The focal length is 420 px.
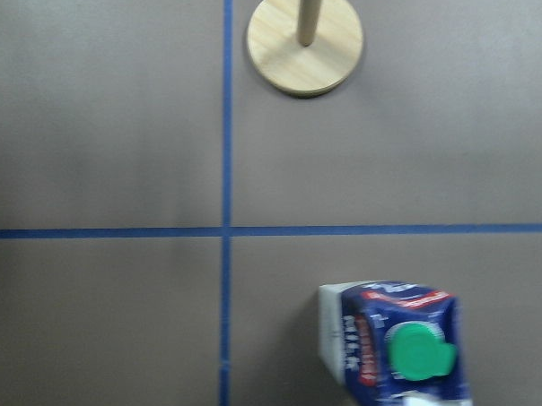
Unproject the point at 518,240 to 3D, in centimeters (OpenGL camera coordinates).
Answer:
(26.2, -4.0, -43.8)

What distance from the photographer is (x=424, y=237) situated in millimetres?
438

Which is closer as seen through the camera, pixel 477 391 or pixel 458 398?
pixel 458 398

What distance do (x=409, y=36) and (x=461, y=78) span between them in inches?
2.92

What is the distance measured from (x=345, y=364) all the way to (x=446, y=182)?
0.779 feet

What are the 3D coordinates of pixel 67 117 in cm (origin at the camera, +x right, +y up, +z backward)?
(-21.8, 9.1, -45.2)

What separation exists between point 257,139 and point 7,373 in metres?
0.347

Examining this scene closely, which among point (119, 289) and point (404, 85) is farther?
point (404, 85)

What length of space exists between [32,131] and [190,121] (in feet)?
0.552

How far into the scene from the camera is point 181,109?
454mm

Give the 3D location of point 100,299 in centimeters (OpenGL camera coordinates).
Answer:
(-17.3, -9.9, -42.7)

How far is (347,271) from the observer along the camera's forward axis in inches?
17.01

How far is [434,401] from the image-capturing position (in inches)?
9.51

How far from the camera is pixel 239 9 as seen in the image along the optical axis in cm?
46.9

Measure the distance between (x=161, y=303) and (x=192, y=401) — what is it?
101mm

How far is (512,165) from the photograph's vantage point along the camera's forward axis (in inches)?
17.64

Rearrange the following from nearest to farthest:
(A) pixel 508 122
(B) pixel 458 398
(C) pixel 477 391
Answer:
(B) pixel 458 398 < (C) pixel 477 391 < (A) pixel 508 122

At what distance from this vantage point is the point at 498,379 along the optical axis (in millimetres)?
419

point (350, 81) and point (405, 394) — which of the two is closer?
point (405, 394)

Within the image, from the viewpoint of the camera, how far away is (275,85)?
450mm

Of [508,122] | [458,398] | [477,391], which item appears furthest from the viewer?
[508,122]

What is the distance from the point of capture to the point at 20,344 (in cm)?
42.0

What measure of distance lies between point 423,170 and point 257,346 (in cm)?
25.4
